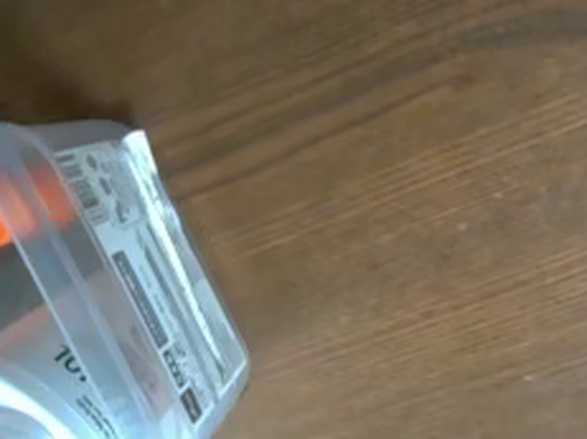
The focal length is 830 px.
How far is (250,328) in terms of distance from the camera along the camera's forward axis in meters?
0.317

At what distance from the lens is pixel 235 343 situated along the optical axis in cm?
31.0

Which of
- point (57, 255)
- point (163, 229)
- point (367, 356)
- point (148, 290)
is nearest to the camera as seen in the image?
point (57, 255)

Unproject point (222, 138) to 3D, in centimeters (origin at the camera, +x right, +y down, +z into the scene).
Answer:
(-2.4, -2.9, 30.4)

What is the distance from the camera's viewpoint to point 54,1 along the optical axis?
0.310 metres

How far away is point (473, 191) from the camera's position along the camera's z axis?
28.4cm

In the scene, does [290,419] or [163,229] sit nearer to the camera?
[163,229]

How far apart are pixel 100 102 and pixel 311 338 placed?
115 mm

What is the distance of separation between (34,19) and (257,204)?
10.4 cm

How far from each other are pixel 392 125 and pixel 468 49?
3.7 centimetres

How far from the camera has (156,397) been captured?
23.9cm

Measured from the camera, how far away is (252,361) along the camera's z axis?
320 millimetres

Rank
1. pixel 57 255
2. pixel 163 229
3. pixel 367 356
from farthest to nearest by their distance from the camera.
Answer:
pixel 367 356 → pixel 163 229 → pixel 57 255

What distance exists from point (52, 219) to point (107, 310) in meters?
0.028

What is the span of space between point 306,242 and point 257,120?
0.154ft

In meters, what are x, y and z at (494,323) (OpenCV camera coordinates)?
(0.073, 0.038, 0.292)

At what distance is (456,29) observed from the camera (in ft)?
0.900

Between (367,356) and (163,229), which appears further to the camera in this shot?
(367,356)

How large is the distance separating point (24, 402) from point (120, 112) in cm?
12.0

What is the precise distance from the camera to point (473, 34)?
27.3cm

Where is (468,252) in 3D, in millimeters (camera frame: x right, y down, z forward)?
(63, 12, 289)

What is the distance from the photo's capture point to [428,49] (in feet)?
0.913

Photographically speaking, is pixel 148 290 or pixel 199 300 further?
pixel 199 300
